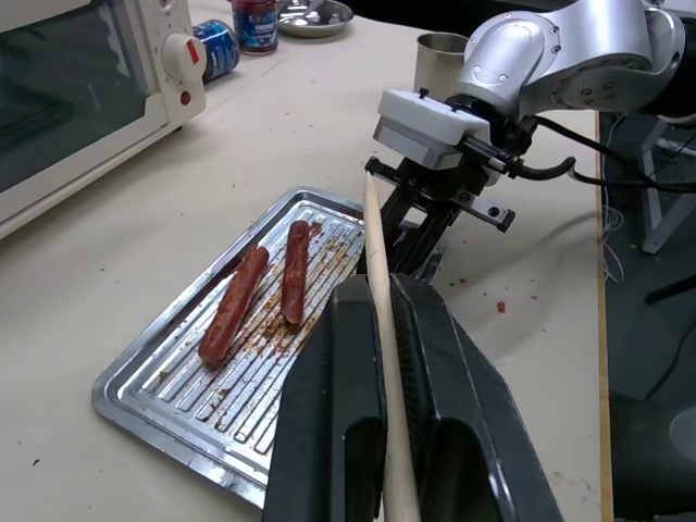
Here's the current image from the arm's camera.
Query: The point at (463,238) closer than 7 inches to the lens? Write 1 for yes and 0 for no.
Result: 0
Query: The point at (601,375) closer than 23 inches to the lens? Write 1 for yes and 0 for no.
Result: 1
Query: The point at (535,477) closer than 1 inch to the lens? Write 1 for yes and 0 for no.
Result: 0
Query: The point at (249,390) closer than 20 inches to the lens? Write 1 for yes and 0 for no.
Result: 1
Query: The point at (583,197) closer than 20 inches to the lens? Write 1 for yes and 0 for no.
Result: 1
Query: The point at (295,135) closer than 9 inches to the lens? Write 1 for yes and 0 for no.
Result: 0
